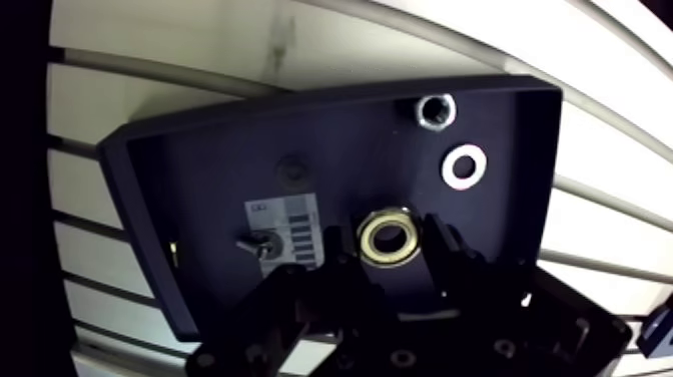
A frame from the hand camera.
The estimated depth of the nut @ 436,109 from the camera is 6.5 inches.
Between the washer @ 463,165 and the nut @ 436,109, the distance is 1.4 inches.
The scene depth at the dark tray @ 200,170 is 7.1 inches.
Seen from the camera, the spot at pixel 243,292 lies at a depth of 8.5 inches.
The depth of the washer @ 463,165 is 7.2 inches.
